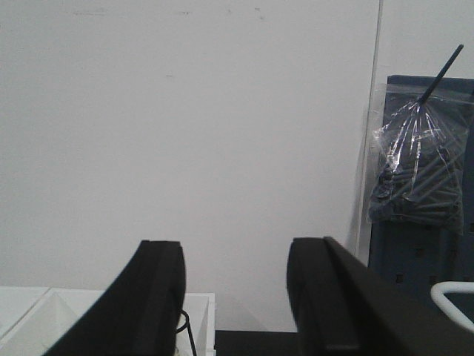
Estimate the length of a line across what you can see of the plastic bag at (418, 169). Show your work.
Real size ≈ 22.7 cm
Edges: (414, 222), (425, 102)
Apparent size = √((425 - 414)² + (222 - 102)²) = 121 px
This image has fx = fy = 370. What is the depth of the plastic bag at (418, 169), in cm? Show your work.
Depth = focal length · real size / apparent size = 370 · 22.7 / 121 = 69.4 cm
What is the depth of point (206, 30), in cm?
71.3
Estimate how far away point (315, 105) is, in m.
0.736
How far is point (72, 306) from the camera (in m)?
0.702
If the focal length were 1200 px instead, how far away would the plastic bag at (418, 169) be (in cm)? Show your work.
Depth = focal length · real size / apparent size = 1200 · 22.7 / 121 = 225.1 cm
